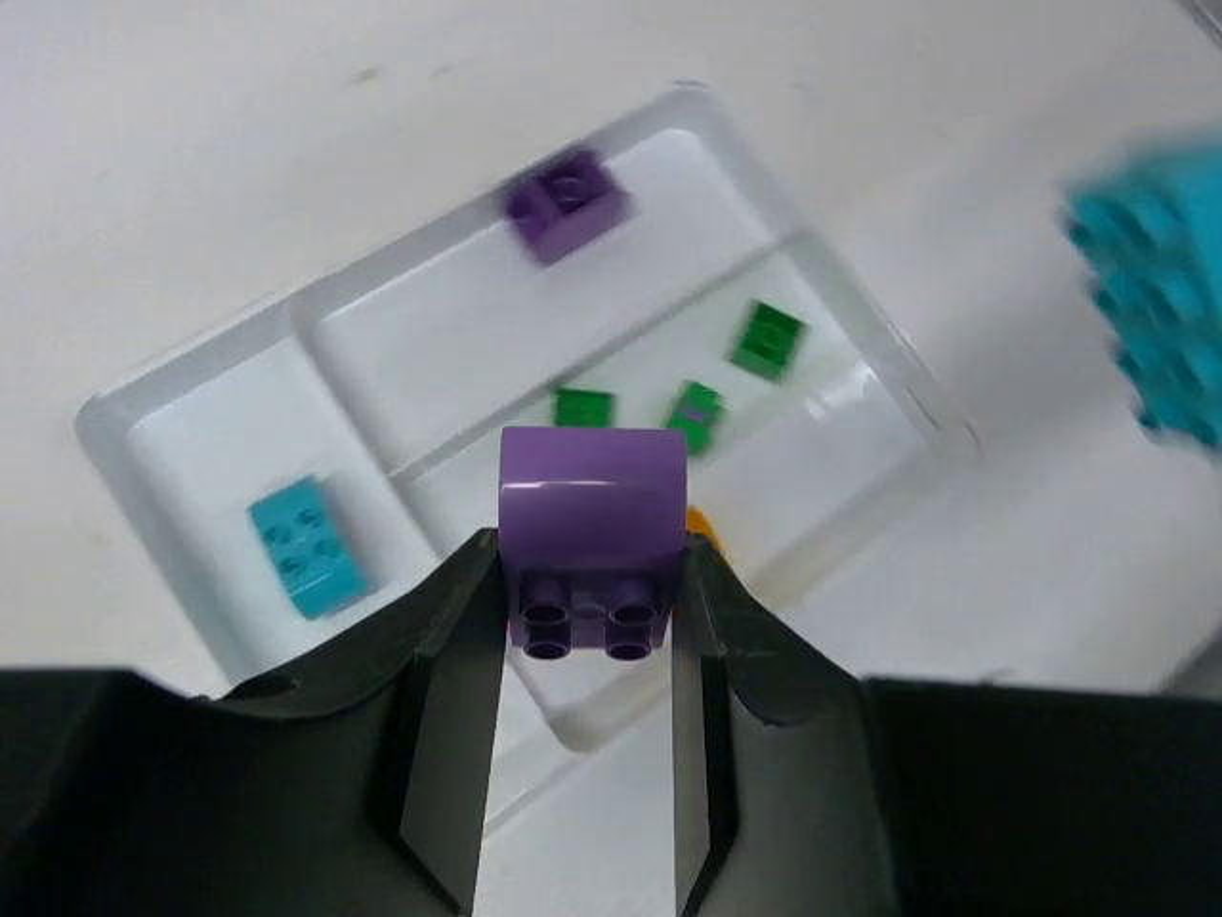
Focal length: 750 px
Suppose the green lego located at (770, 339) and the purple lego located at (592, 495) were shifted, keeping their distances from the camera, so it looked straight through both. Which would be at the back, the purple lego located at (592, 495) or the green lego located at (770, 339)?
the green lego
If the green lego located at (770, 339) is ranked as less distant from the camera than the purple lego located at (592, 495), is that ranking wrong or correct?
wrong
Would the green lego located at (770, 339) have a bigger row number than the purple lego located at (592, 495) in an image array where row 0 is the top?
no
